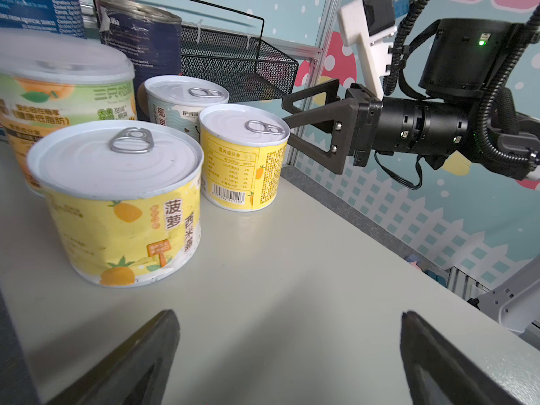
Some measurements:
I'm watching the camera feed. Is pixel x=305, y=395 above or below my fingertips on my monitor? below
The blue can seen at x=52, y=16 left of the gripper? yes
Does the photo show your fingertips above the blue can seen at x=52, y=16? no
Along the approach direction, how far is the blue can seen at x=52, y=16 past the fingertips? ~14.3 centimeters
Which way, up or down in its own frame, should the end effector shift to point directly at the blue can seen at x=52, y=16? up
